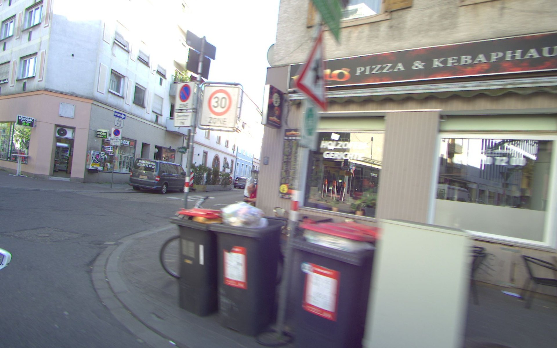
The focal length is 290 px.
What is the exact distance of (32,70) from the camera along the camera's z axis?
16.3m

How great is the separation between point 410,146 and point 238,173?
1656 inches

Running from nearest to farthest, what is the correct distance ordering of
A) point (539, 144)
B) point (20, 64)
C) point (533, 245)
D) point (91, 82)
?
point (533, 245)
point (539, 144)
point (91, 82)
point (20, 64)

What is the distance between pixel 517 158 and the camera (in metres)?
6.23

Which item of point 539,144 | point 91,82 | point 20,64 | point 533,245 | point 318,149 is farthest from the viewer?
point 20,64

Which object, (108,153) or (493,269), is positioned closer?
(493,269)

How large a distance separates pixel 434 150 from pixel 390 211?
1418 mm

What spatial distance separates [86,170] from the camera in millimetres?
16025

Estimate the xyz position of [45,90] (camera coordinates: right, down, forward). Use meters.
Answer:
(-12.34, -4.65, 15.05)

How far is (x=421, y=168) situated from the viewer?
564 cm

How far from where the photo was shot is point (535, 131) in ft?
16.5

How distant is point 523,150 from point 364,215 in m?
3.34

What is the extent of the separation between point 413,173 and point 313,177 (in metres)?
2.41

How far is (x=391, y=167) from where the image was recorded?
5.92 metres

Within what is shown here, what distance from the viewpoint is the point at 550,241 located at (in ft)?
15.8

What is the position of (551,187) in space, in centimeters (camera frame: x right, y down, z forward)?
(480, 10, 506)

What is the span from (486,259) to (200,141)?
2894 centimetres

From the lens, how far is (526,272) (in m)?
4.77

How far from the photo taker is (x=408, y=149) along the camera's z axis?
18.9 feet

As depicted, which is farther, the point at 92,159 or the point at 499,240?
the point at 92,159

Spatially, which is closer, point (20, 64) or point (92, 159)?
point (92, 159)

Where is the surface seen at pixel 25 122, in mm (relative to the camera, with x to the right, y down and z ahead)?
(-13150, -2932, 14801)

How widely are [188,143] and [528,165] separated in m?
26.4
